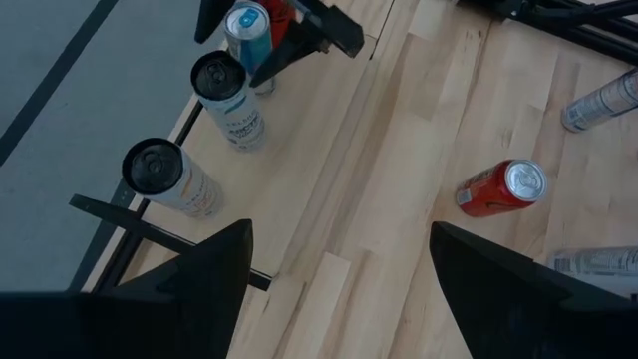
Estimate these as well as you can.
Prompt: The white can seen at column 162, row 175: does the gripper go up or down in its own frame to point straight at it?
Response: Down.

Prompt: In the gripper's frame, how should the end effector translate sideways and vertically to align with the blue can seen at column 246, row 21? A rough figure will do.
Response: 9 cm to the left / 10 cm up.

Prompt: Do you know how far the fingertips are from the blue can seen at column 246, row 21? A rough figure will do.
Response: 33 cm.

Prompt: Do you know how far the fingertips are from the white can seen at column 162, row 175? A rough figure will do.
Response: 24 cm.

